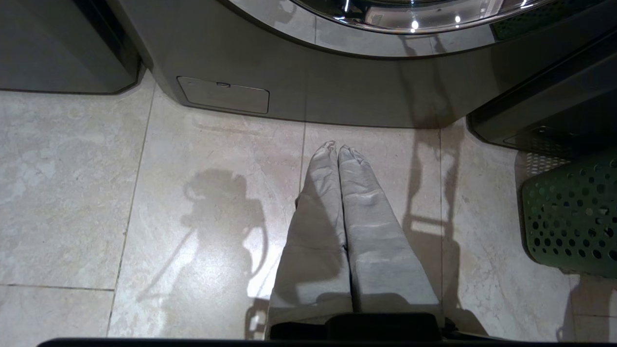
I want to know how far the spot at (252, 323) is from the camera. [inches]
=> It's about 24.6 in away.
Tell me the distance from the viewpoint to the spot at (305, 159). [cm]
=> 71.3 cm, roughly.
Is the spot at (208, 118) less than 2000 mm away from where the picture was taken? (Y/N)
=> Y
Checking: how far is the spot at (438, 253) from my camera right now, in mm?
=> The spot at (438, 253) sits about 712 mm away.
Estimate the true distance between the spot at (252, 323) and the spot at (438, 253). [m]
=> It's about 0.427 m.
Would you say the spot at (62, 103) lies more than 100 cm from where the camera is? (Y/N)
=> N
